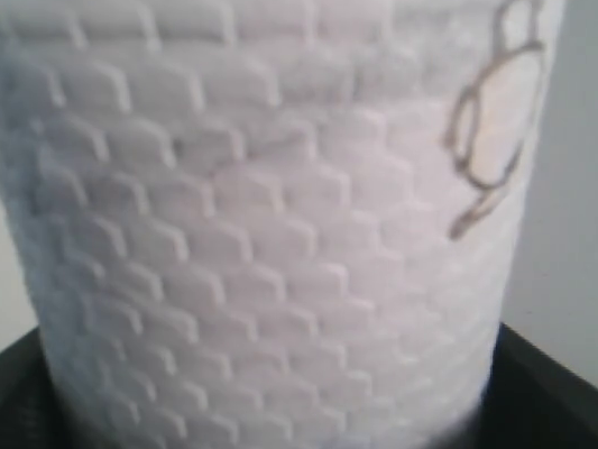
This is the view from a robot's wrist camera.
**Question:** If you stretched a string from the paper towel roll at (268, 205) straight to the spot at pixel (44, 303), how long would it be?
**Answer:** The spot at pixel (44, 303) lies at a distance from the paper towel roll at (268, 205) of about 34 mm.

**Question:** Estimate how far from the lens the paper towel roll at (268, 205) is.
**Answer:** As far as I can tell, the paper towel roll at (268, 205) is 57 mm from the camera.

**Question:** What is the depth value of the spot at pixel (139, 253)?
**Answer:** The distance from the camera to the spot at pixel (139, 253) is 60 mm.

**Question:** How far from the camera would you say the spot at pixel (444, 403) is?
**Answer:** The depth of the spot at pixel (444, 403) is 79 mm.

**Question:** What's the depth to the spot at pixel (493, 241)?
**Answer:** Relative to the camera, the spot at pixel (493, 241) sits at a depth of 70 mm.

